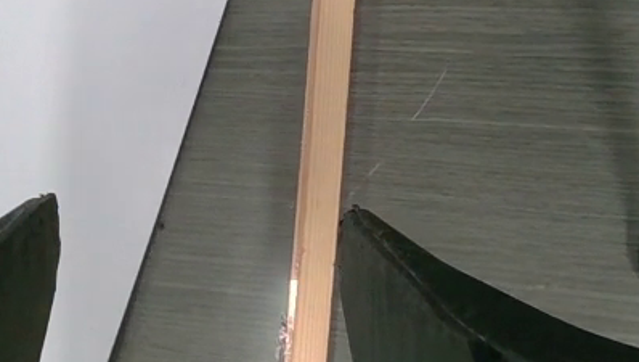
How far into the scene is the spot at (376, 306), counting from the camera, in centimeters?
It's roughly 11.6 cm from the lens.
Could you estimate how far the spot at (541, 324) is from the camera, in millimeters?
90 mm.
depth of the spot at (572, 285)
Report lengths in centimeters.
It's 32.8 cm away.
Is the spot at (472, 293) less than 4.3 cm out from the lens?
No
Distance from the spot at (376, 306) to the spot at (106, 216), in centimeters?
About 25.0 cm, straight-line.
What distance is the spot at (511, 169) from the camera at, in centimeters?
Roughly 32.9 cm.
